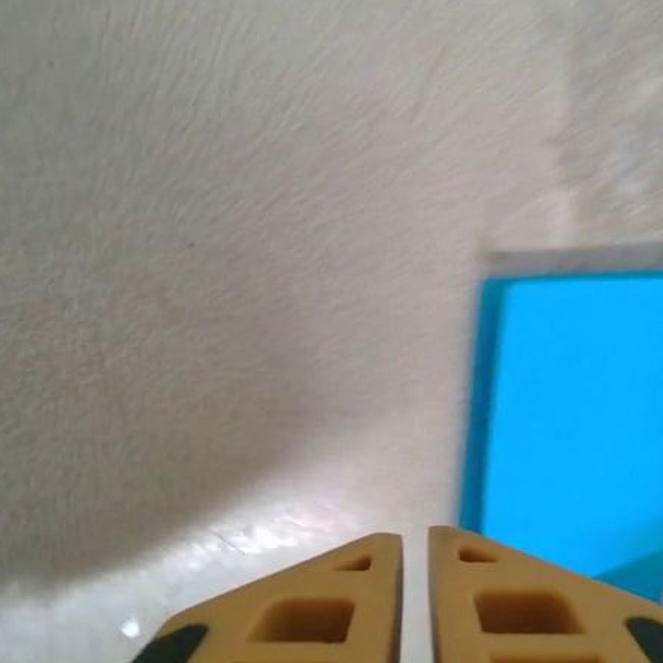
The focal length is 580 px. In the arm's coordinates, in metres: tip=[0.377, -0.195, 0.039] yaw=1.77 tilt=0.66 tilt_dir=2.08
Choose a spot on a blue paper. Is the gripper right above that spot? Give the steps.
Blue paper: pixel (599, 366)
Spot straight below the gripper: (338, 492)
Error right in the image ≈ 0.067 m
Error up in the image ≈ 0.015 m
Image right, in the arm's axes = (cos(yaw), sin(yaw)) = (cos(1.77), sin(1.77)) = (-0.198, 0.980)
Image up, in the arm's axes = (-sin(yaw), cos(yaw)) = (-0.980, -0.198)
Move = error right × image right + error up × image up = 0.067 × (-0.198, 0.980) + 0.015 × (-0.980, -0.198) = (-0.028, 0.063) m
New position = tip + move = (0.377, -0.195) + (-0.028, 0.063) = (0.349, -0.132) m
Distance to move = √((-0.028)² + 0.063²) = 0.069 m
Lined up (within 0.02 m)? 0.069 ≥ 0.02, so no
